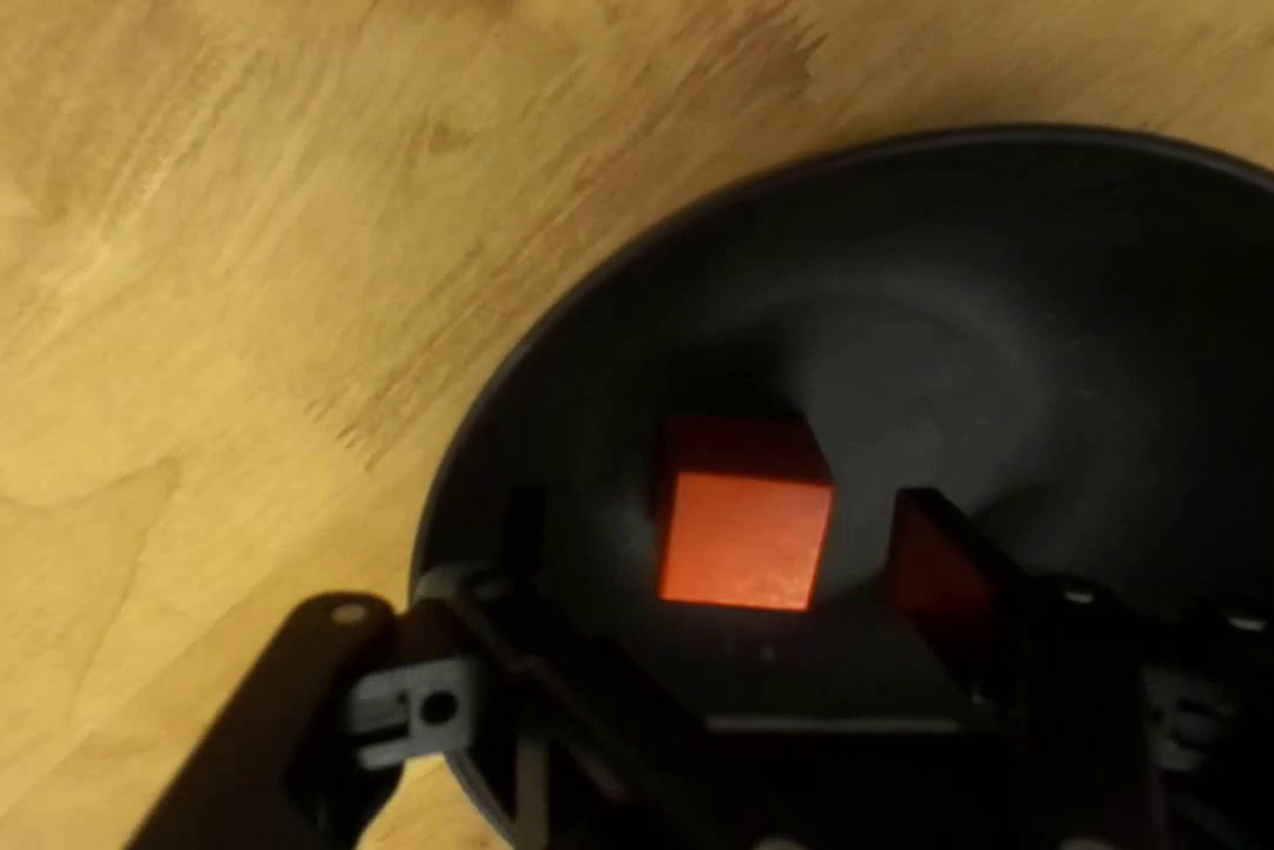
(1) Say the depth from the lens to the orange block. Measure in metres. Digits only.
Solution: 0.173
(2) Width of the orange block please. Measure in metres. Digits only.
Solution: 0.033
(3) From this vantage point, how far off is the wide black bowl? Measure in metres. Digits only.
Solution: 0.184
